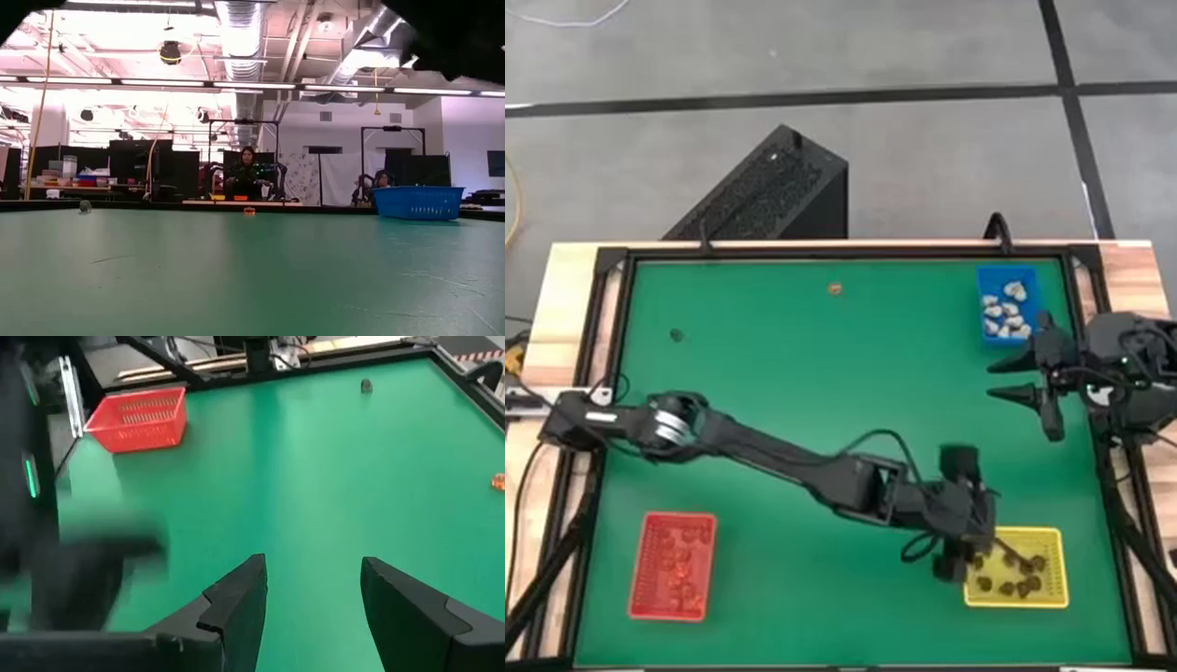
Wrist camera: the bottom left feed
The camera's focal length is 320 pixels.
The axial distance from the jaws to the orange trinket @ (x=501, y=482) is 0.314m.
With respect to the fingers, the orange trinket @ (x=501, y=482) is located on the right.
